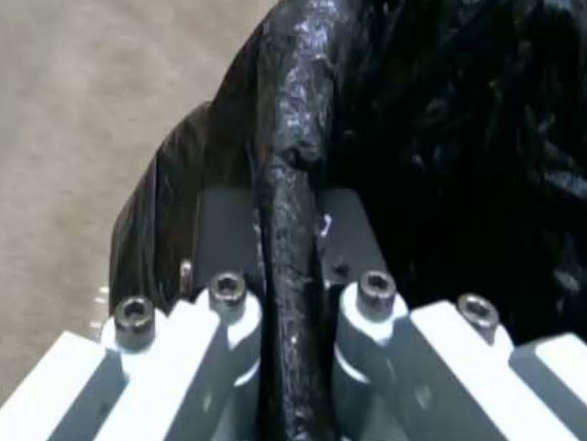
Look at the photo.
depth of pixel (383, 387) 3.6 in
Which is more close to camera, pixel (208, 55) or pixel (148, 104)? pixel (148, 104)
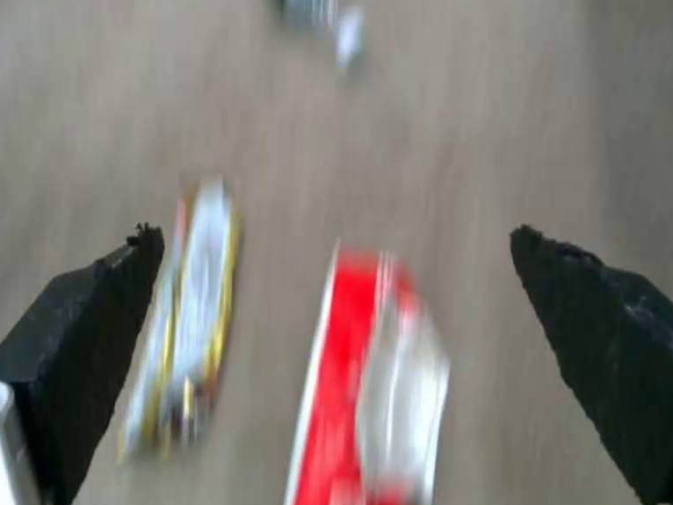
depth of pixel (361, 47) 17.5 in
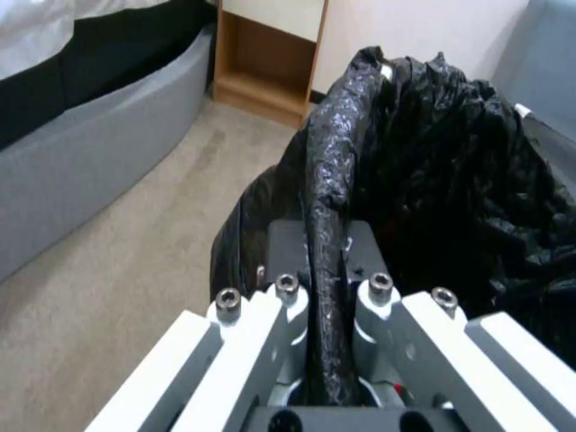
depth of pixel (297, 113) 48.4 in
